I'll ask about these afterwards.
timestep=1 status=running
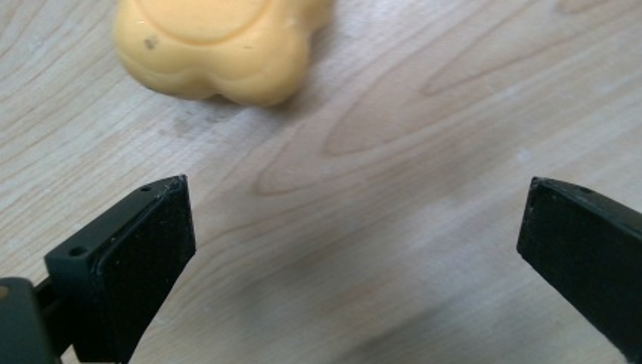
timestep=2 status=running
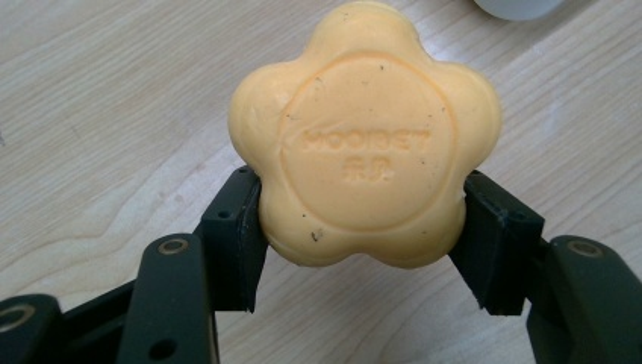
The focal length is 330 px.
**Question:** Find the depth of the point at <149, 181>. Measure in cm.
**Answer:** 15.5 cm.

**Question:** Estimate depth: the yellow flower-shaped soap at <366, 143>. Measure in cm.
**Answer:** Maybe 6.2 cm.

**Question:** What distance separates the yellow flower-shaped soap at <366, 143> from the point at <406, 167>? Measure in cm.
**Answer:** Roughly 0.9 cm in a straight line.

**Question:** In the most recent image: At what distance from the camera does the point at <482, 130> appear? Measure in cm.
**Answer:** 6.3 cm or so.

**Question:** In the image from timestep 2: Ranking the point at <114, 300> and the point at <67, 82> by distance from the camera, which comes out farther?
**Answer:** Farther: the point at <67, 82>

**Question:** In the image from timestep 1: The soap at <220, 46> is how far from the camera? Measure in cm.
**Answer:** Depth: 7.9 cm.

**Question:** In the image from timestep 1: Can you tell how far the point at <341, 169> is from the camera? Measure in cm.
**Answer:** Around 11.4 cm.

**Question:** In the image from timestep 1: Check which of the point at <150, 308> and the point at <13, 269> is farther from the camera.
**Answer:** It's the point at <13, 269>.

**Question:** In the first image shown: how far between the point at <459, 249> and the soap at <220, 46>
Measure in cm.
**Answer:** ~10.0 cm

